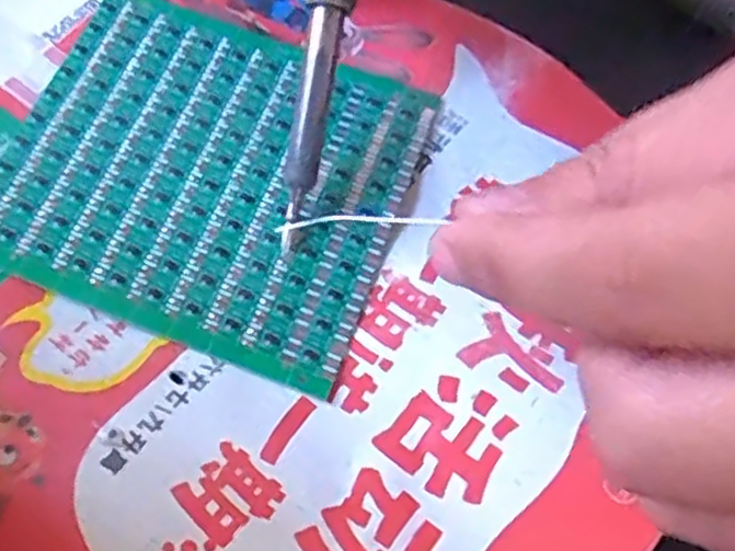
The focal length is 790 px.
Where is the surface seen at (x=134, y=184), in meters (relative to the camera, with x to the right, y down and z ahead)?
(-0.060, -0.024, 0.198)

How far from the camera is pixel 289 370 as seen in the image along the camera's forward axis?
0.599ft

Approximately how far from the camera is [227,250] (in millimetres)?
194

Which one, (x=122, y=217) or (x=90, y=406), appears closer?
(x=90, y=406)

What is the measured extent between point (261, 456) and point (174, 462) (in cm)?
1.9

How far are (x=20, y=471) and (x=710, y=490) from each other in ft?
0.433

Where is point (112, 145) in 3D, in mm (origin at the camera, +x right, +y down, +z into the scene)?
(-67, -35, 202)

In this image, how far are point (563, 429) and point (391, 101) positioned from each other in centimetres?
9.9

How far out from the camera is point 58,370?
0.174m

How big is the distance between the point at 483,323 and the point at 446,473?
3.8 cm

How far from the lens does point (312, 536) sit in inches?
6.54

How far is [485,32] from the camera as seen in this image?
9.34 inches

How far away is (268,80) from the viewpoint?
0.719ft

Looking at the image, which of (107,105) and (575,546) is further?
(107,105)

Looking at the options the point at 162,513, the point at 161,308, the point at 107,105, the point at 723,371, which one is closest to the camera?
the point at 723,371

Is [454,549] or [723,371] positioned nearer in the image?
[723,371]

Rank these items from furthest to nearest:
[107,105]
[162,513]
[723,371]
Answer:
[107,105] → [162,513] → [723,371]

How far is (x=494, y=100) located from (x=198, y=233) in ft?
0.302

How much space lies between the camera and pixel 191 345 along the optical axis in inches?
7.15

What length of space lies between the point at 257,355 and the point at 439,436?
0.045 m

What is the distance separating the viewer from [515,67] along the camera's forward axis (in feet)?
0.765

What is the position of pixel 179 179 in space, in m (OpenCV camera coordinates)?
(-0.049, -0.025, 0.201)

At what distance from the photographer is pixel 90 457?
0.163m
